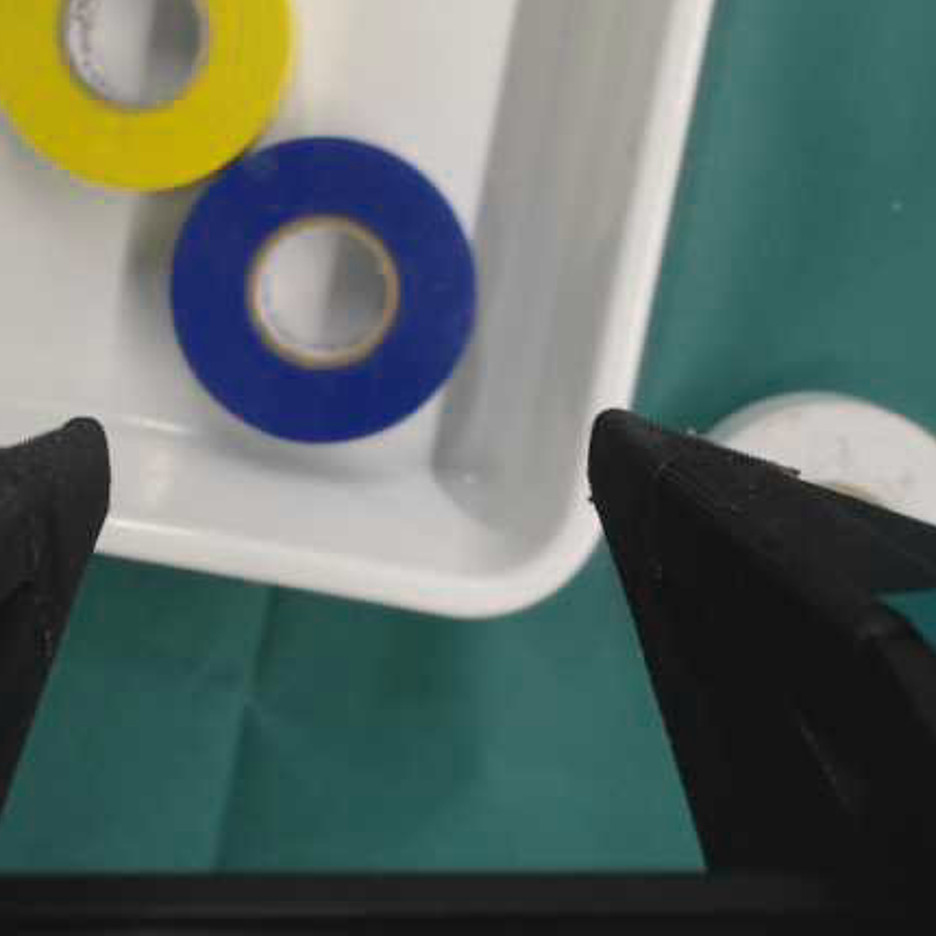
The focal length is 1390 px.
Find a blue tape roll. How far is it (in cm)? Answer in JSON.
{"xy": [308, 179], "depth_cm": 32.8}
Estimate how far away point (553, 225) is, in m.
0.339
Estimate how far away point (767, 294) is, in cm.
34.6
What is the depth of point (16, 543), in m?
0.137
